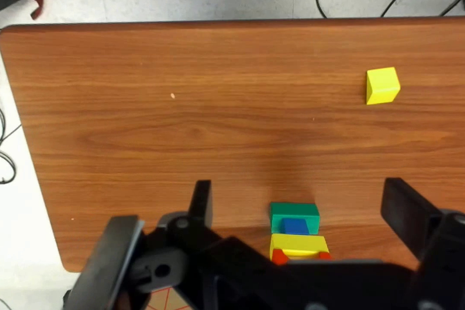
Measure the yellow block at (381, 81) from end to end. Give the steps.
Physical span ≈ 3.8 cm
Edges: (380, 69), (384, 102)
Apparent span = √((384 - 380)² + (102 - 69)²) = 33 px
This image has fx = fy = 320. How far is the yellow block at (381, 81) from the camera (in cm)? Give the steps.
Distance from the camera = focal length · physical span / apparent span = 320 · 3.8 / 33 = 36.8 cm
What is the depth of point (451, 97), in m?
0.360
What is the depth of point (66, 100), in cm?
37.5
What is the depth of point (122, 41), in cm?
34.9
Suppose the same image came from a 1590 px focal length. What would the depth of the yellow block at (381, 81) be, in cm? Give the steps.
Distance from the camera = focal length · physical span / apparent span = 1590 · 3.8 / 33 = 183.1 cm
